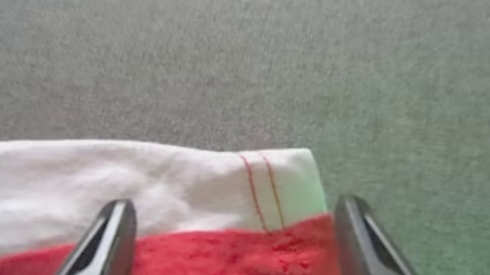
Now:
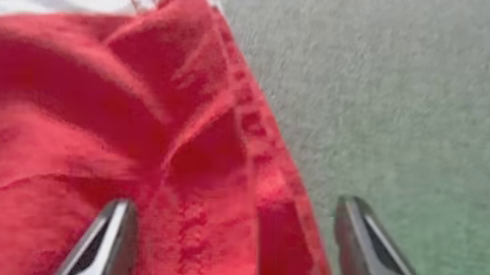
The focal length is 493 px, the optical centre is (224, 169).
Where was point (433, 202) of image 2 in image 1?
out of view
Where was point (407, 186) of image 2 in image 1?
out of view
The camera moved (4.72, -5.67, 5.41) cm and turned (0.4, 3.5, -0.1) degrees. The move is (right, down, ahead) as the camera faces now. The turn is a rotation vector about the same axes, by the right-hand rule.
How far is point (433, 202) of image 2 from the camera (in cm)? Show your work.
Match in image 1: out of view, so can't triangulate
Estimated depth ≈ 11.1 cm
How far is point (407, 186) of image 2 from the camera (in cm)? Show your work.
Match in image 1: out of view, so can't triangulate
Estimated depth ≈ 11.4 cm
